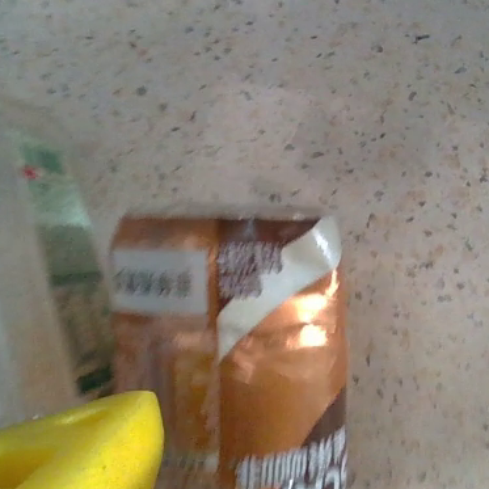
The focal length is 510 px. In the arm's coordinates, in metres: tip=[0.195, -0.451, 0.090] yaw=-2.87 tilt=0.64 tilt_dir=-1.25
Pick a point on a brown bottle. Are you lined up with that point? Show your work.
Brown bottle: pixel (273, 367)
Going straight down, the gripper lands at: (330, 401)
Error right in the picture ≈ -0.012 m
Error up in the picture ≈ 0.008 m
Picture right, in the arm's axes = (cos(yaw), sin(yaw)) = (cos(-2.87), sin(-2.87)) = (-0.963, -0.268)
Picture up, in the arm's axes = (-sin(yaw), cos(yaw)) = (0.268, -0.963)
Move = error right · picture right + error up · picture up = -0.012 · (-0.963, -0.268) + 0.008 · (0.268, -0.963) = (0.014, -0.004) m
Target = tip + move = (0.195, -0.451) + (0.014, -0.004) = (0.209, -0.455) m
Distance to move = √(0.014² + (-0.004)²) = 0.015 m
Lined up (within 0.02 m)? 0.015 < 0.02, so yes
